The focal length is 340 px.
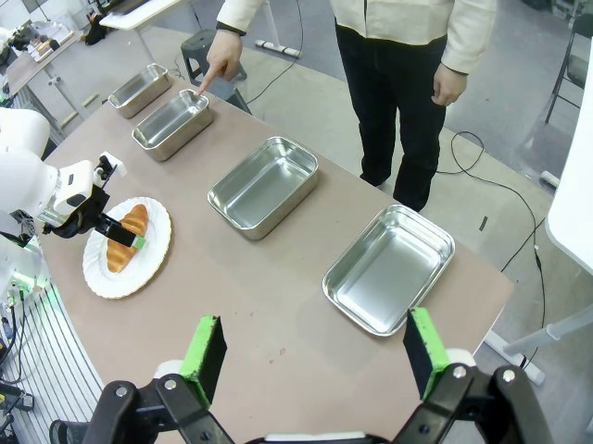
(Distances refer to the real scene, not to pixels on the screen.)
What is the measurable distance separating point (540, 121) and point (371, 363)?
2109mm

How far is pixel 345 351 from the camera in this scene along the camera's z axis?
45.7 centimetres

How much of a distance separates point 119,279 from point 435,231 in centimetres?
56.7

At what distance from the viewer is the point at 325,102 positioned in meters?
2.06

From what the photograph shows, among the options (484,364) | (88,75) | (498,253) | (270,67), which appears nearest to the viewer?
(484,364)

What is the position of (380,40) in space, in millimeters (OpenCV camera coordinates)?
(207, -471, 726)

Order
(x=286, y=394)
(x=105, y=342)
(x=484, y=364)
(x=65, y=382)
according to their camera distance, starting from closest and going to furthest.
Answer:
(x=286, y=394) < (x=105, y=342) < (x=65, y=382) < (x=484, y=364)

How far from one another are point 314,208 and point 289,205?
0.162 feet

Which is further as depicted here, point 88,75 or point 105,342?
point 88,75

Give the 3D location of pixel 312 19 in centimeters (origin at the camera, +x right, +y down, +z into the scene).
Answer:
(14.3, -192.9, 266.9)

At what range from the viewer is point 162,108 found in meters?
0.76

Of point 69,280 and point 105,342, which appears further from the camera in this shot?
point 69,280

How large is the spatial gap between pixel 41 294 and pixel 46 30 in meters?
2.04

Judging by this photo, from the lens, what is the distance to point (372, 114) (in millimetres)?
1085

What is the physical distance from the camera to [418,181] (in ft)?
4.08

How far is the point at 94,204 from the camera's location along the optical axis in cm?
48.4

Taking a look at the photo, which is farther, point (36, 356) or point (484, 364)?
point (484, 364)

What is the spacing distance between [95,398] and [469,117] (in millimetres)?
2211

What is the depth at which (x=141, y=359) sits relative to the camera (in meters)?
0.50

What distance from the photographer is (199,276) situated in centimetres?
56.1

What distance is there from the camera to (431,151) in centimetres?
108.2

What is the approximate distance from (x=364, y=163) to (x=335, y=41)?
1590 millimetres

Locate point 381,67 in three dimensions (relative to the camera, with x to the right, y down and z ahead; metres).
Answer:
(0.227, -0.437, 0.813)
